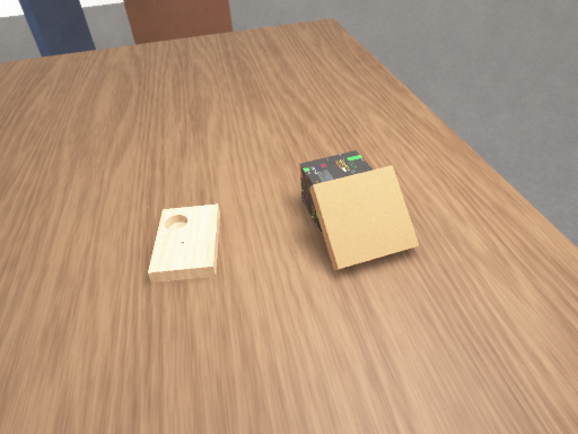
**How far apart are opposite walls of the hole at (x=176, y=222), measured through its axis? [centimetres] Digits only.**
3.0

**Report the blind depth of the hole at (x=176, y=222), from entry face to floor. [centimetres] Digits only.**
1.2

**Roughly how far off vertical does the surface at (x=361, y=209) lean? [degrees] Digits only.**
49

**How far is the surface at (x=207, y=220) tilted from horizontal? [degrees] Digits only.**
0

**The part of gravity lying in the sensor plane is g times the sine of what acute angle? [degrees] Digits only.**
51

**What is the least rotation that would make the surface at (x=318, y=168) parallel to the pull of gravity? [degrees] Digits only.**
90

